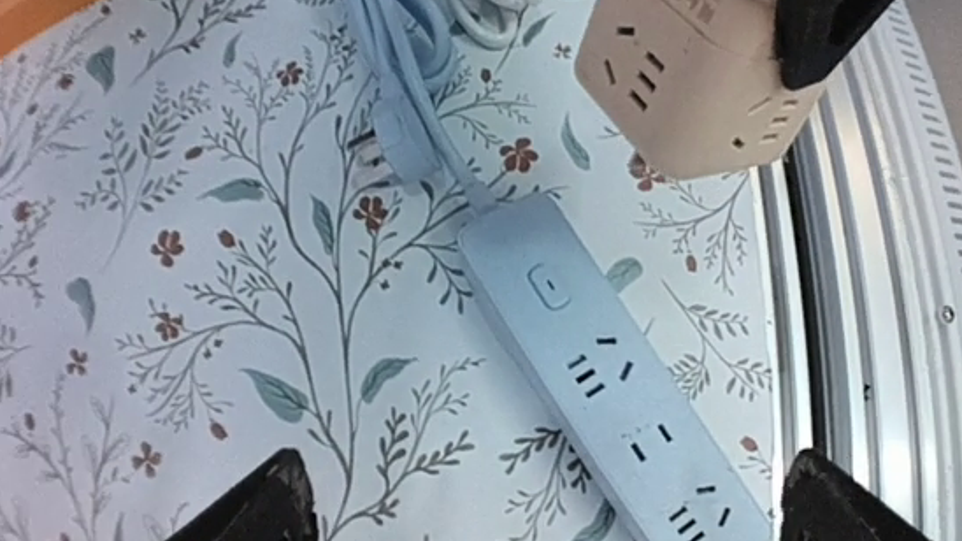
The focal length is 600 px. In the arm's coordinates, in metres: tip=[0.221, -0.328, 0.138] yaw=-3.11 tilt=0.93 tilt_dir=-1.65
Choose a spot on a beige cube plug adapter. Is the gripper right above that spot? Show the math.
Beige cube plug adapter: at (678, 64)
Going straight down, the gripper lands at: (498, 483)
Gap right in the image ≈ 0.033 m
Gap up in the image ≈ 0.096 m
Image right, in the arm's axes = (cos(yaw), sin(yaw)) = (cos(-3.11), sin(-3.11)) = (-1.000, -0.032)
Image up, in the arm's axes = (-sin(yaw), cos(yaw)) = (0.032, -1.000)
Move = gap right × image right + gap up × image up = 0.033 × (-1.000, -0.032) + 0.096 × (0.032, -1.000) = (-0.030, -0.097) m
New position = tip + move = (0.221, -0.328) + (-0.030, -0.097) = (0.191, -0.425) m
Length of the move = √((-0.030)² + (-0.097)²) = 0.102 m
Lined up (within 0.02 m)? 0.102 ≥ 0.02, so no
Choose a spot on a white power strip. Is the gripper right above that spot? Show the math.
White power strip: at (557, 315)
Going straight down, the gripper lands at: (498, 483)
Gap right in the image ≈ 0.019 m
Gap up in the image ≈ 0.063 m
Image right, in the arm's axes = (cos(yaw), sin(yaw)) = (cos(-3.11), sin(-3.11)) = (-1.000, -0.032)
Image up, in the arm's axes = (-sin(yaw), cos(yaw)) = (0.032, -1.000)
Move = gap right × image right + gap up × image up = 0.019 × (-1.000, -0.032) + 0.063 × (0.032, -1.000) = (-0.017, -0.064) m
New position = tip + move = (0.221, -0.328) + (-0.017, -0.064) = (0.204, -0.392) m
Length of the move = √((-0.017)² + (-0.064)²) = 0.066 m
Lined up (within 0.02 m)? 0.066 ≥ 0.02, so no
